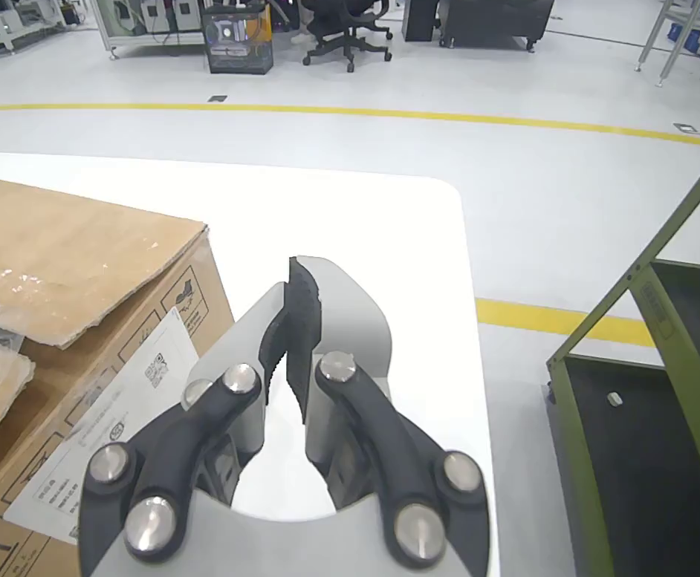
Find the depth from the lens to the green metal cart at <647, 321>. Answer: Depth: 658 mm.
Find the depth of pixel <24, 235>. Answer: Depth: 197 mm.
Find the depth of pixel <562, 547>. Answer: Depth: 782 mm.
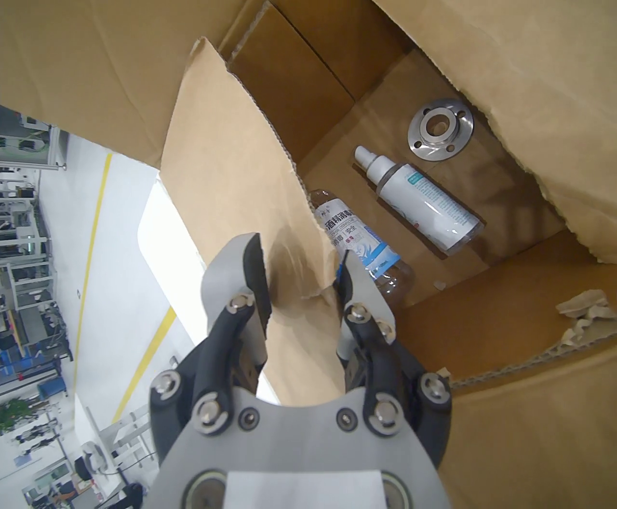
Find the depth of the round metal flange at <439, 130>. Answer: Depth: 222 mm.
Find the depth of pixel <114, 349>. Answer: Depth: 2543 mm.
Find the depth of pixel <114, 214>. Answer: Depth: 1975 mm.
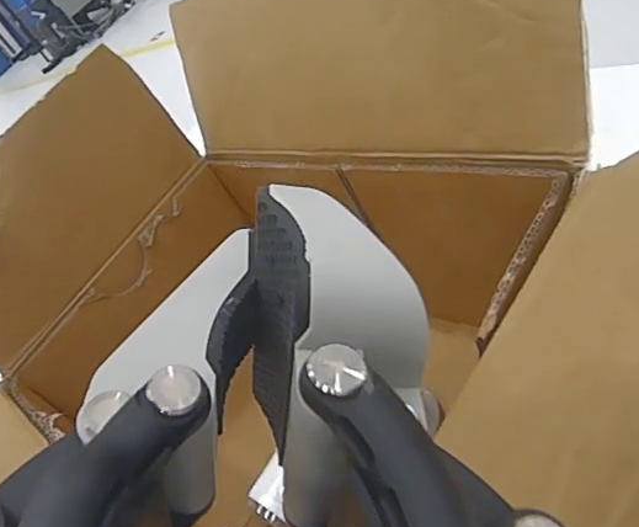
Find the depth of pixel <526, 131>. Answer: Depth: 274 mm.
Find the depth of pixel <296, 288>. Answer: Depth: 103 mm.
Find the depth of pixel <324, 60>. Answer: Depth: 339 mm.
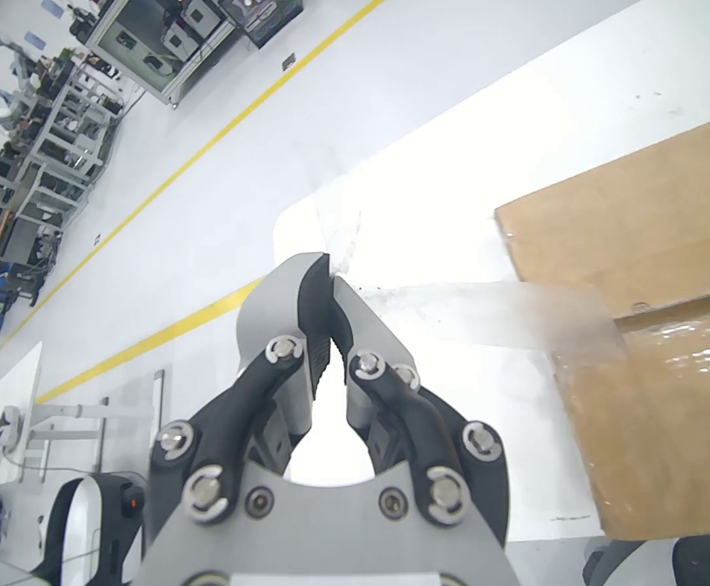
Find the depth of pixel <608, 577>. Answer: Depth: 529 mm.
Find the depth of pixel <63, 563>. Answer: Depth: 1198 mm.
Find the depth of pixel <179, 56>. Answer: Depth: 2533 mm.
